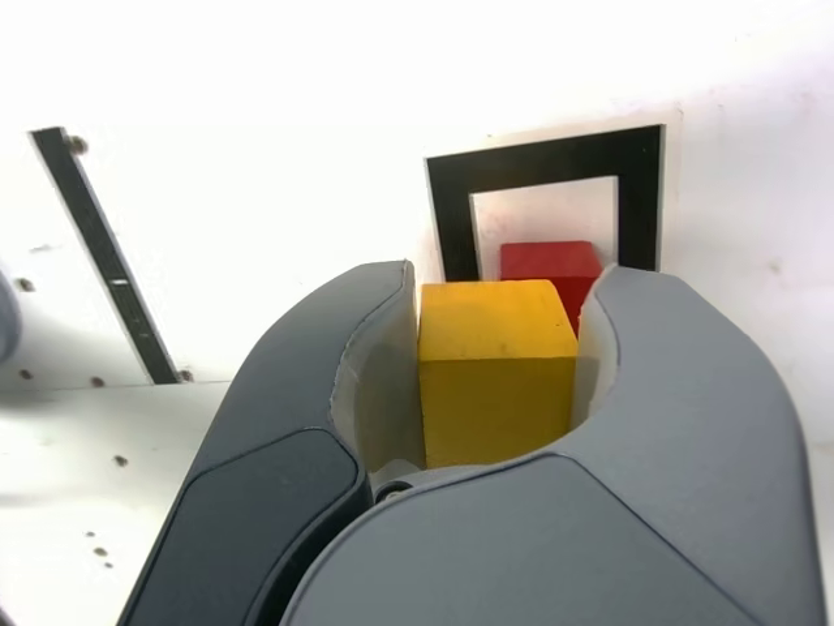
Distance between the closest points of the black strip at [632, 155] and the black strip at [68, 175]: 0.171 m
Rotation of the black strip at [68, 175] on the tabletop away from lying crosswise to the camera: 79 deg
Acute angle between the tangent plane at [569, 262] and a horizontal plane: 88 deg
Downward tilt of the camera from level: 61 deg
